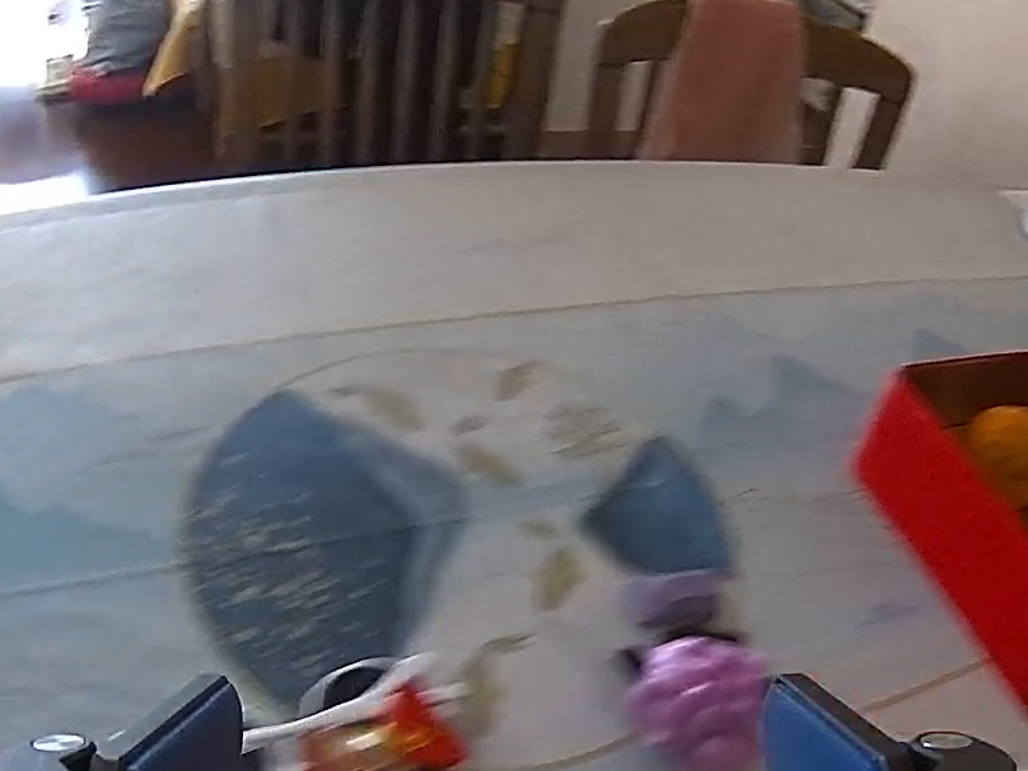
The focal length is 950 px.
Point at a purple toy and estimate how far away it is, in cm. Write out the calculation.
Location: (700, 689)
Endpoints: (686, 766), (705, 636)
Apparent size = sqrt((705 - 686)**2 + (766 - 636)**2) = 131 px
Real size ~ 4.6 cm
Distance = focal length * real size / apparent size = 950 * 4.6 / 131 = 33.4 cm
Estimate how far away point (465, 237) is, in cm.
58.9
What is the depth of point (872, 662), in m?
0.387
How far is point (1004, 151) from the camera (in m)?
1.052
